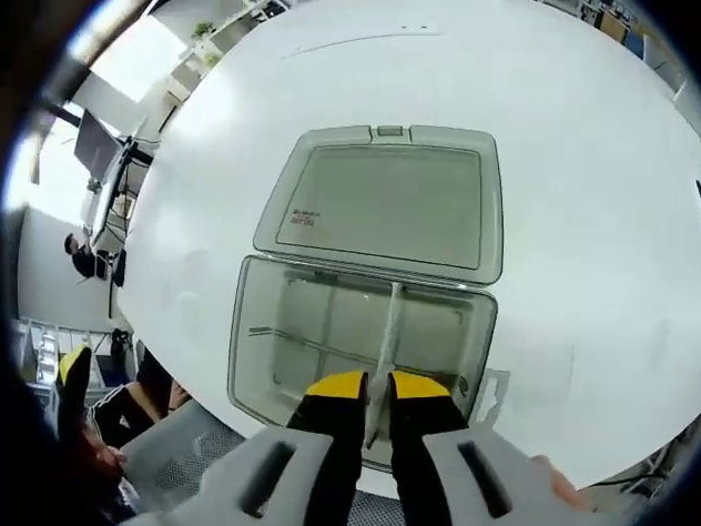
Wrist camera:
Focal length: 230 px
Prompt: Which would the camera see as farther away: the point at (475,293) or the point at (417,188)? Return JSON.
Response: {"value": "point at (417,188)"}

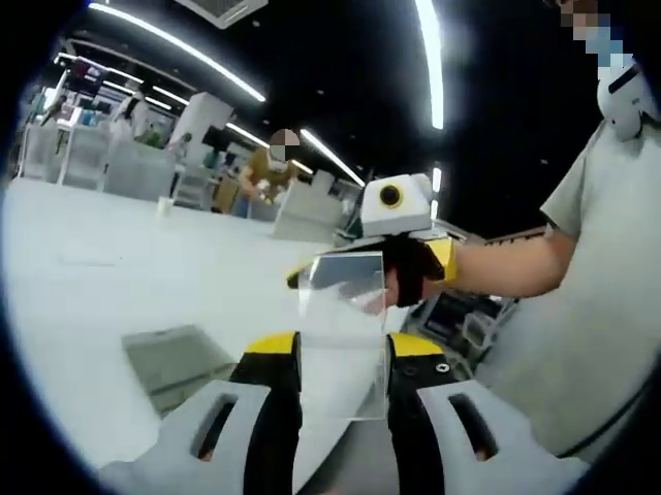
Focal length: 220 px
Prompt: Which would the camera see as farther away: the point at (285,207) or the point at (159,215)? Return JSON.
Response: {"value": "point at (285,207)"}

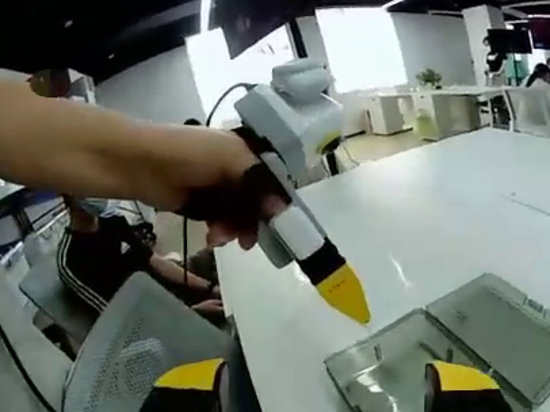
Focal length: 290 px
Prompt: Which would the camera see as farther away: the point at (462,244) or the point at (469,23)? Return JSON.
Response: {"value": "point at (469,23)"}

